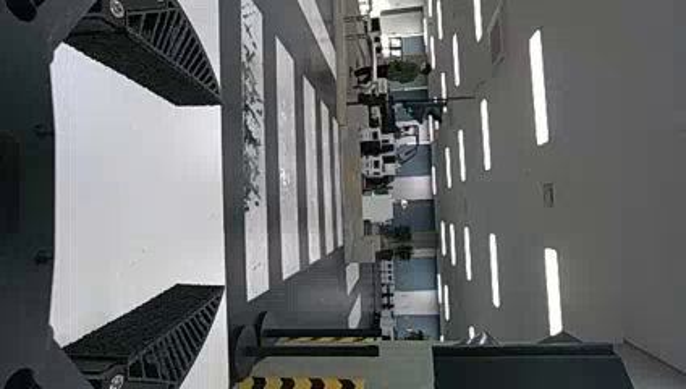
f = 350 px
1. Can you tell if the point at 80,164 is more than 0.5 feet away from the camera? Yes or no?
yes
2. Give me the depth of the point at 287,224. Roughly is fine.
11 feet
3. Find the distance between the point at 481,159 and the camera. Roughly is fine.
22 feet
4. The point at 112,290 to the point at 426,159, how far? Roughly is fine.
44 feet
